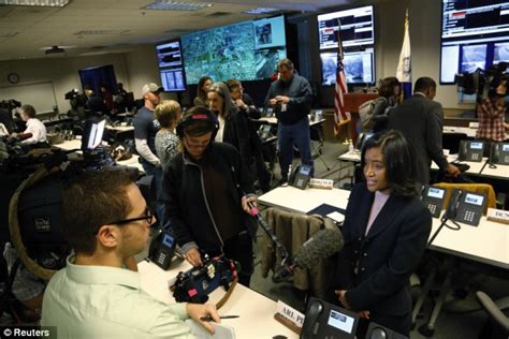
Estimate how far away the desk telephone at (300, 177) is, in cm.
312.9
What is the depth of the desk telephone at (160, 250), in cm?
192.3
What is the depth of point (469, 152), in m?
3.407
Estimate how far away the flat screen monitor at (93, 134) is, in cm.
419.9
